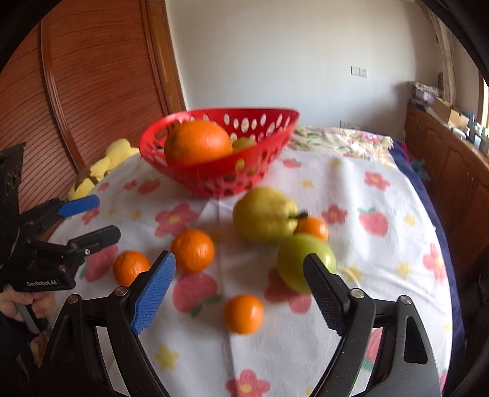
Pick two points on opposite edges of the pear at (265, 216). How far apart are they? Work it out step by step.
Real span: about 5.5 cm
Opposite edges: (265, 186), (265, 241)
Span in pixels = 241 - 186 = 55 px
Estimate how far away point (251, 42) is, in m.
1.364
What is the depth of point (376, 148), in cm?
86.9
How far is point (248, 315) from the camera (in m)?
0.125
